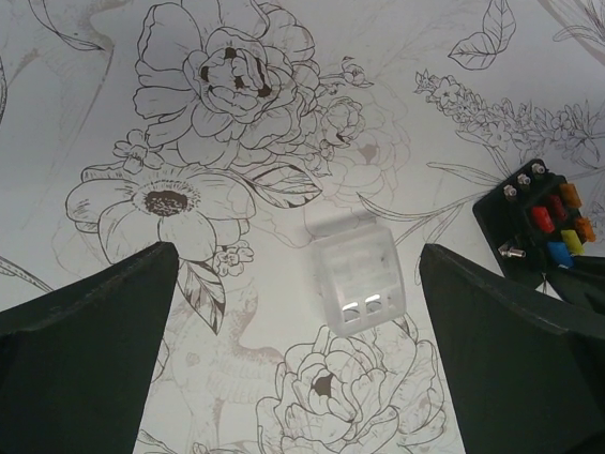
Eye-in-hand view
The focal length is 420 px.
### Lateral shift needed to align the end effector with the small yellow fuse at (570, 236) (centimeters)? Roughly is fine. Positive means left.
-19

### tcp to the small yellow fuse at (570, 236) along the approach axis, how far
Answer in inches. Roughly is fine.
3

